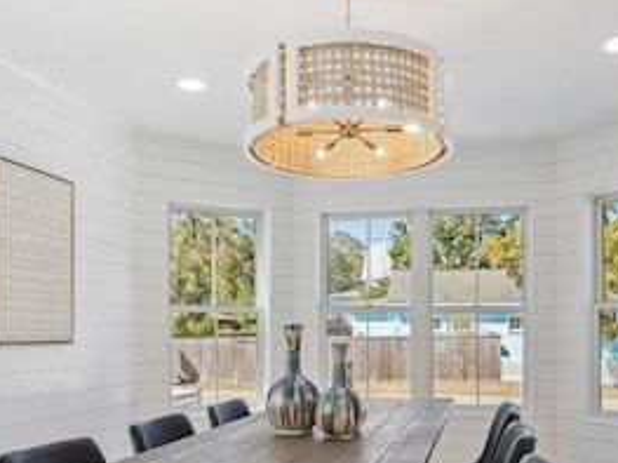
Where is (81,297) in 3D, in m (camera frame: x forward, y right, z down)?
(4.18, -1.33, 0.40)

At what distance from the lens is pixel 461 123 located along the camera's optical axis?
4.63 metres

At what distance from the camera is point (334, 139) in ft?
8.86

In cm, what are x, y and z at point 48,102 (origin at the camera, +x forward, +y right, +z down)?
(401, -140, -67)

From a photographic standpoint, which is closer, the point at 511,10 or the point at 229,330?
the point at 511,10

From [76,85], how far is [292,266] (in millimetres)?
1986

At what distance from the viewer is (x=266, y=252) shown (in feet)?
17.2

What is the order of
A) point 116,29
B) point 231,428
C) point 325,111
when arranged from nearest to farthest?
point 325,111
point 231,428
point 116,29

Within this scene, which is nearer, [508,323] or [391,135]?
[391,135]

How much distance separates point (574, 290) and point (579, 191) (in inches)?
26.7

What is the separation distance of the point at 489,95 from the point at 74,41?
2212 mm

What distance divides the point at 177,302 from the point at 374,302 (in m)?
1.45

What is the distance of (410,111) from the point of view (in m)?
2.24

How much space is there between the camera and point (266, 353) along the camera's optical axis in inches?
202

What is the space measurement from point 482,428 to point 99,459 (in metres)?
3.31

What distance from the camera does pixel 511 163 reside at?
5088 mm

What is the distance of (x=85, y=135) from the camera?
171 inches

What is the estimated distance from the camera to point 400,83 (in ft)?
7.38

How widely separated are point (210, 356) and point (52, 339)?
4.50 ft

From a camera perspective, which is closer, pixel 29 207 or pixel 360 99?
pixel 360 99

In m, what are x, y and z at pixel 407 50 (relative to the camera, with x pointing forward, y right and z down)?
(2.27, 0.32, -0.55)

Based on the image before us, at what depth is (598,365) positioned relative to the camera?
15.0ft

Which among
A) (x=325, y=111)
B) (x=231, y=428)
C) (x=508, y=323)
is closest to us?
(x=325, y=111)
